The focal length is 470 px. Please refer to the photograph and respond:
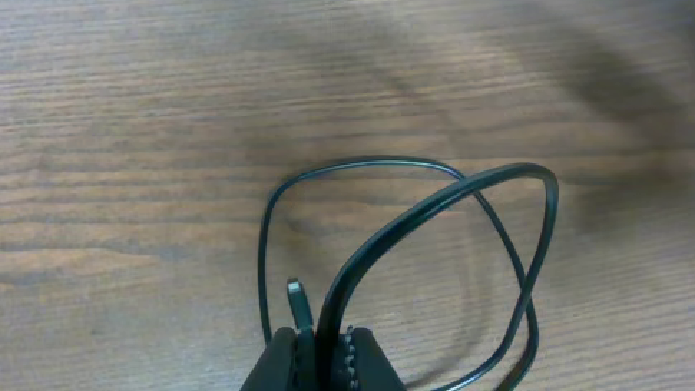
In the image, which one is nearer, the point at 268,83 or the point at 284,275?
the point at 284,275

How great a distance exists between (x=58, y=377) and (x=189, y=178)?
0.131 metres

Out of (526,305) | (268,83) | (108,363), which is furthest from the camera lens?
(268,83)

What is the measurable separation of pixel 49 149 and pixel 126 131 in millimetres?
48

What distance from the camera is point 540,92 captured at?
32.7 centimetres

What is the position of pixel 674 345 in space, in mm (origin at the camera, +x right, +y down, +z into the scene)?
(195, 90, 287)

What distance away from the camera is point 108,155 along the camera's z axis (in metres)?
0.282

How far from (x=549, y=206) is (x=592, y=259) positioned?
4.1 centimetres

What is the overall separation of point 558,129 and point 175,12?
274mm

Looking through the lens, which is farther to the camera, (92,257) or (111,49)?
(111,49)

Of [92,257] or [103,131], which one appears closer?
[92,257]

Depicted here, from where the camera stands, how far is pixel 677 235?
0.307 meters

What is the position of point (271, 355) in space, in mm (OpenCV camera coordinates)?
(-13, 27, 78)

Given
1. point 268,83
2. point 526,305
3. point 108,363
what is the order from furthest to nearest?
point 268,83
point 526,305
point 108,363

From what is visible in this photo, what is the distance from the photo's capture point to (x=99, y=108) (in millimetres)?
291

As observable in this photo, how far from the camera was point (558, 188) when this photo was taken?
307mm

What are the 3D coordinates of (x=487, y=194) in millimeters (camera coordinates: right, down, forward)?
(89, -1, 302)

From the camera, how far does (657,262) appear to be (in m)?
0.300

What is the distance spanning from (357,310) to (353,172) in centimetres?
8.5

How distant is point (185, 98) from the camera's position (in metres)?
0.299

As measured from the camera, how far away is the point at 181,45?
0.309m

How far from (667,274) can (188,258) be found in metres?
0.295

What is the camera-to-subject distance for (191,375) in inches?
9.98
